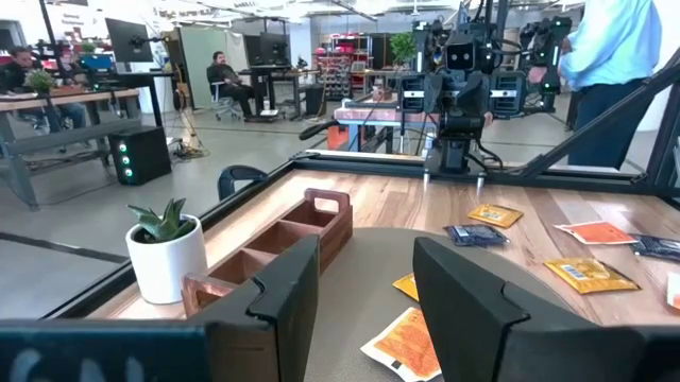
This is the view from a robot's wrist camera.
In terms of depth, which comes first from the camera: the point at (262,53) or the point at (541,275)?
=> The point at (541,275).
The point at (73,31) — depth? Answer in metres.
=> Approx. 3.366 meters.
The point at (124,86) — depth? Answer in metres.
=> Approx. 3.383 meters.
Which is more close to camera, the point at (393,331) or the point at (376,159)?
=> The point at (393,331).
